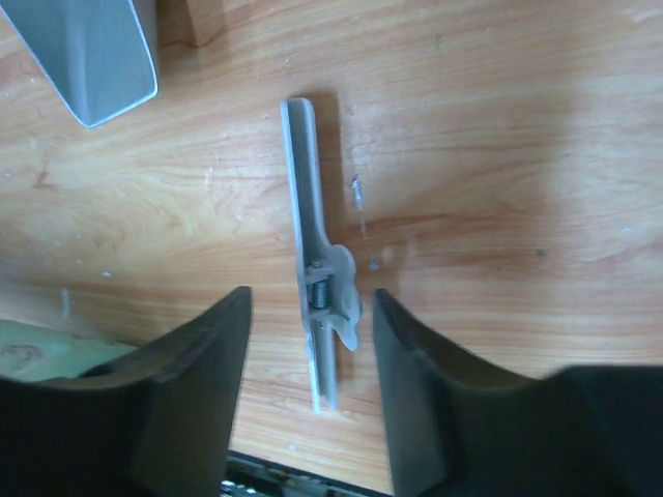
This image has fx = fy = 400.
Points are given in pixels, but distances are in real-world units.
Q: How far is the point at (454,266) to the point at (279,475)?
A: 22.9 cm
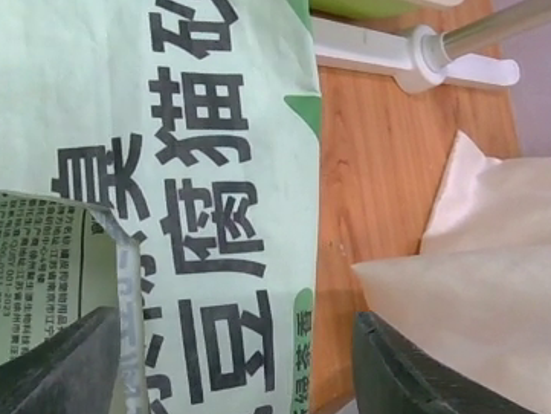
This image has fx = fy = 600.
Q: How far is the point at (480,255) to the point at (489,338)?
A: 4.8 cm
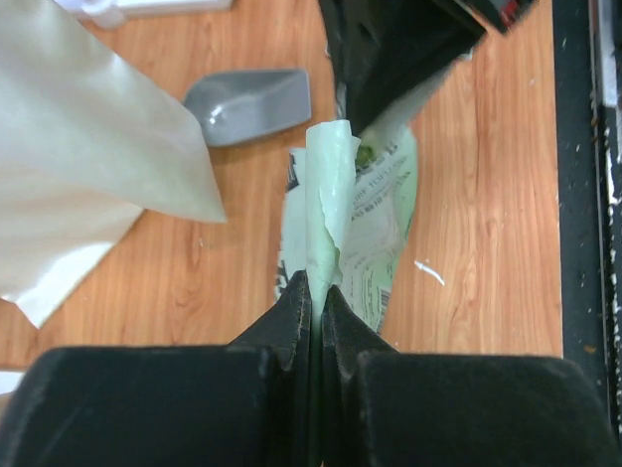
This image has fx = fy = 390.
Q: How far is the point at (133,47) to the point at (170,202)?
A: 29.8 cm
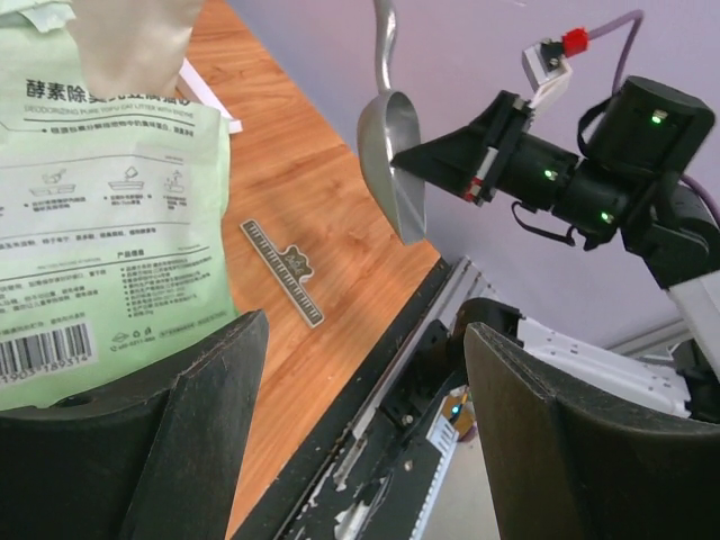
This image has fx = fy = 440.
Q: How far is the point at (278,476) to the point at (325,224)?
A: 33.5 cm
